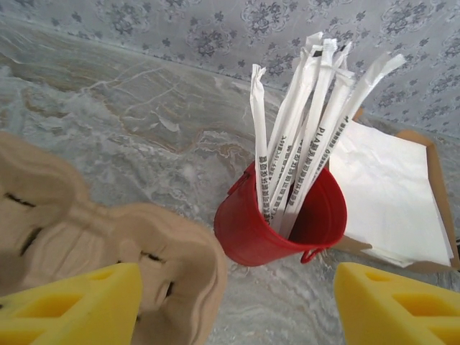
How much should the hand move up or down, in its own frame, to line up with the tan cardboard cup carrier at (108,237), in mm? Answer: down 52
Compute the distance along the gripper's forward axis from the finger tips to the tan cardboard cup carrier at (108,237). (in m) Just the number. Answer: 0.085
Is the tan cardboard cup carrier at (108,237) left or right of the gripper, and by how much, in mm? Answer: left 88
